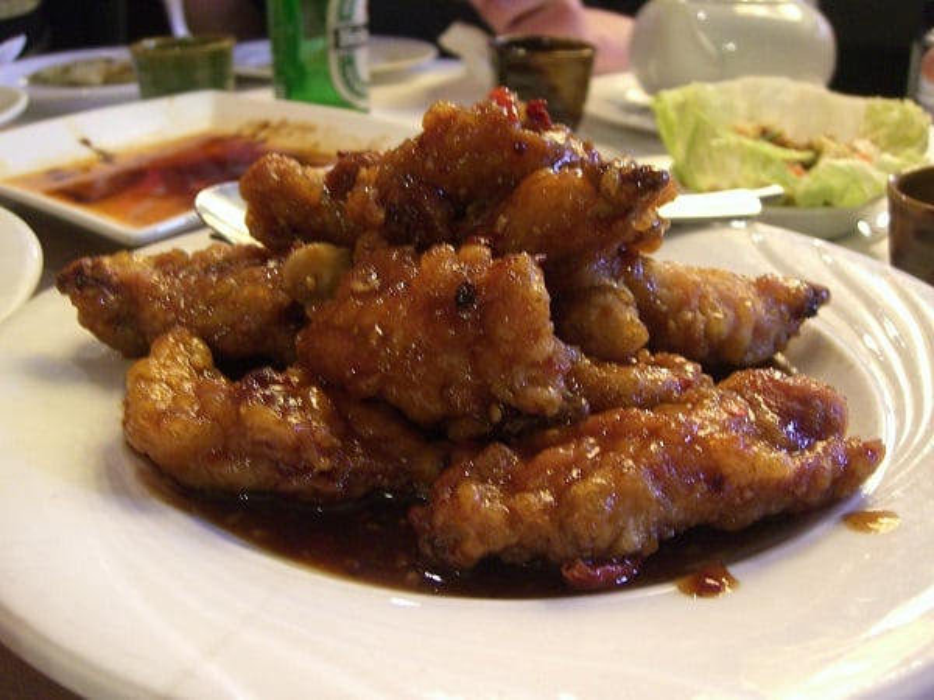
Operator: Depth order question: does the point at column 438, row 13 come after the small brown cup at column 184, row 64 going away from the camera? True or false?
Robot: true
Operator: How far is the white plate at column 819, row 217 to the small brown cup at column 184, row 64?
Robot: ~39.9 cm
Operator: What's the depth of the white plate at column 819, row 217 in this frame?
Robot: ~62.9 cm
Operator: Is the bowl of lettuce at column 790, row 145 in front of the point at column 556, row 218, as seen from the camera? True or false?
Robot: false
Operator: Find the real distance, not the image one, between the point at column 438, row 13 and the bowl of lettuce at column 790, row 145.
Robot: ~52.8 cm
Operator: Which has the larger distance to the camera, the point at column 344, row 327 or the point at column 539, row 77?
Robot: the point at column 539, row 77
